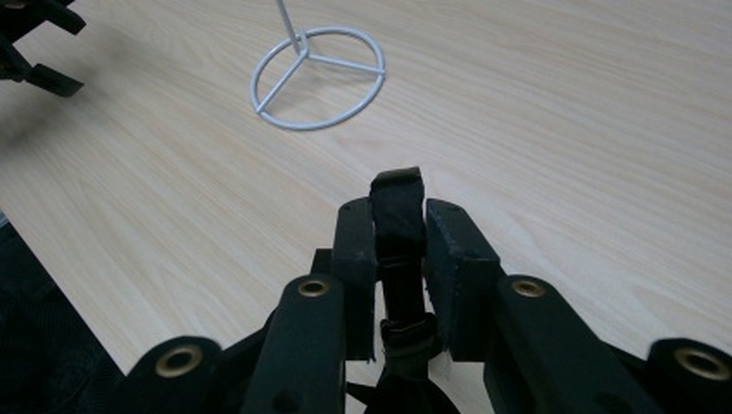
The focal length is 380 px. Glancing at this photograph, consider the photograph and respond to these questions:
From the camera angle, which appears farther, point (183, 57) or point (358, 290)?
point (183, 57)

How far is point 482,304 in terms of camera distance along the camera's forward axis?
77 millimetres

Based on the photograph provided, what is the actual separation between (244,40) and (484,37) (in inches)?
10.26

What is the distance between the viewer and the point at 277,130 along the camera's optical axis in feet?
1.145

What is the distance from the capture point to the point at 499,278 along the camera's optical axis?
2.98 inches

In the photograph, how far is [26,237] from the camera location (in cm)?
33.8

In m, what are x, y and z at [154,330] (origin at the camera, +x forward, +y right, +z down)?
(0.275, -0.155, 0.091)

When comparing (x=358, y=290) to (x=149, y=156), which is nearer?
(x=358, y=290)

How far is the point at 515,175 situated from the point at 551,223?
4.6cm

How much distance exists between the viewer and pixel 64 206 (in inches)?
13.73

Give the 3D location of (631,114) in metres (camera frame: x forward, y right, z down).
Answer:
(0.294, 0.210, -0.073)

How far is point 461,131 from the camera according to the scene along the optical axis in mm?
313

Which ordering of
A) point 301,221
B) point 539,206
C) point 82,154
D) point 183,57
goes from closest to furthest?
point 539,206, point 301,221, point 82,154, point 183,57

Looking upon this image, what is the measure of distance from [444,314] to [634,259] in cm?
22.5

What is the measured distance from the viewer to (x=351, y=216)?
0.096m

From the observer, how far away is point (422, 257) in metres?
0.103

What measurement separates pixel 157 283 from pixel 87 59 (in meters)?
0.348

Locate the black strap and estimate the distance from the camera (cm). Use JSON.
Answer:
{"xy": [397, 226], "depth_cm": 10.1}
